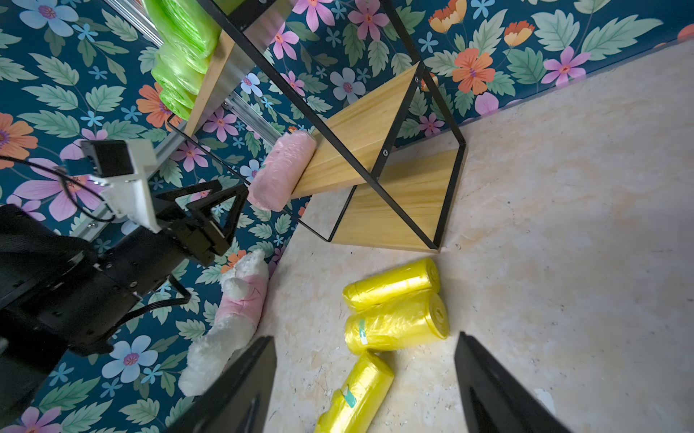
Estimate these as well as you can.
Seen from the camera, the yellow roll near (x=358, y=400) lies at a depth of 27.9 centimeters.
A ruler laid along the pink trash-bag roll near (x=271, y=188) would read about 15.0 centimeters.
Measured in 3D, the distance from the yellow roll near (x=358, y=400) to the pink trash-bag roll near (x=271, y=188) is 29.7 centimeters.
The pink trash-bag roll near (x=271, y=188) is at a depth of 39.0 centimeters.
